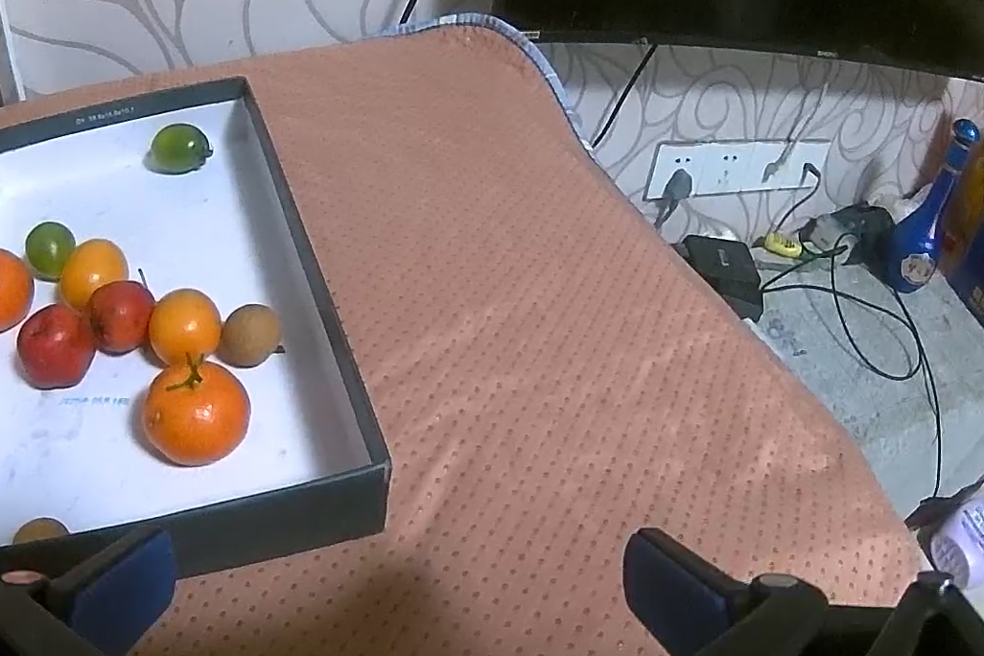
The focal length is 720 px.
The move from the shallow black box at pixel (220, 536) to the large stemmed mandarin at pixel (196, 415) in camera left/right, up/down and forward/back is 1.5cm to the left, 3.6cm up and 2.7cm forward.
Toward the shallow black box at pixel (220, 536), the brown longan at pixel (250, 334) must move in the image in this vertical direction: down.
To bring the brown longan at pixel (250, 334) to the horizontal middle of the image, push it to the right.
